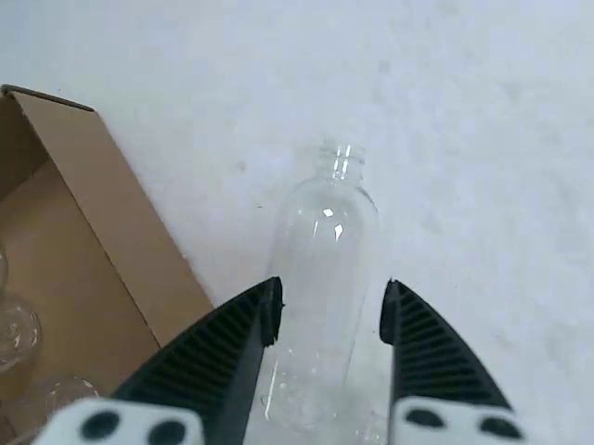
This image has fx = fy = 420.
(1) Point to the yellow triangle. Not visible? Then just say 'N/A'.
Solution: N/A
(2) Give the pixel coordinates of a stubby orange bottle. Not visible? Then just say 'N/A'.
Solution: N/A
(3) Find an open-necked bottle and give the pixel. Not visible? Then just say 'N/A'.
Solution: (329, 233)
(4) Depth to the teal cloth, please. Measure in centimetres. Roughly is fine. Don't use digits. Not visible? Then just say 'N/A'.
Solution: N/A
